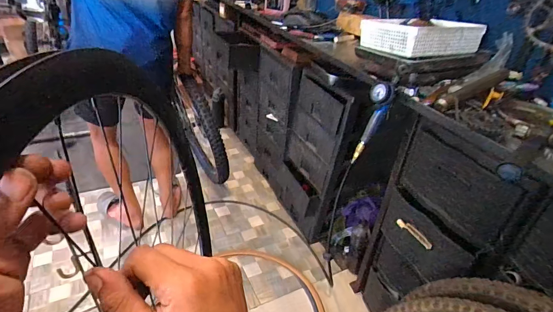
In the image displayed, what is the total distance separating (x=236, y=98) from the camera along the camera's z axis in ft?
7.248

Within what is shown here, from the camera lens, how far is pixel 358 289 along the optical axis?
1388 mm

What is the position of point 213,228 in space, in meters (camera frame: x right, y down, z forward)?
(-0.314, 0.357, 1.641)

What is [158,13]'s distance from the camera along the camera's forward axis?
3.749 feet

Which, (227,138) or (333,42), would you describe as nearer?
(333,42)

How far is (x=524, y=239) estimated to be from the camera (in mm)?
750

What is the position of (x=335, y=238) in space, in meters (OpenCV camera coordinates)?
(0.266, 0.372, 1.493)

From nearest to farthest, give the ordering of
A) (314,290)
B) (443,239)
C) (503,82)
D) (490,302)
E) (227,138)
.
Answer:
(490,302) < (443,239) < (503,82) < (314,290) < (227,138)

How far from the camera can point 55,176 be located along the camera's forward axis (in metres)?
0.193

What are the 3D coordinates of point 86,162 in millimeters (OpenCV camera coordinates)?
(-1040, 38, 1817)

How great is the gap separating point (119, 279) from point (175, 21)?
1170mm

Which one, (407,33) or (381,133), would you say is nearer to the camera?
(407,33)

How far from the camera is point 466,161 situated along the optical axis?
2.645 feet

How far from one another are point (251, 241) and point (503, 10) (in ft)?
4.158

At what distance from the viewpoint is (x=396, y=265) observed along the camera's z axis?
1.120 metres

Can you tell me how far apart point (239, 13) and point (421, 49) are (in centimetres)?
125.6

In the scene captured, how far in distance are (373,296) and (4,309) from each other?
1.287 meters

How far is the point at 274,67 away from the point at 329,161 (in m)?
0.599

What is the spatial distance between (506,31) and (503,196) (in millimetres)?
574

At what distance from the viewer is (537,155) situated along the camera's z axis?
2.492ft

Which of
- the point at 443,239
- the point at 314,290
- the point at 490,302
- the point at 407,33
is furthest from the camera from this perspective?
the point at 314,290

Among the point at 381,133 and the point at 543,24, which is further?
the point at 381,133

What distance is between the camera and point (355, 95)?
1183 mm
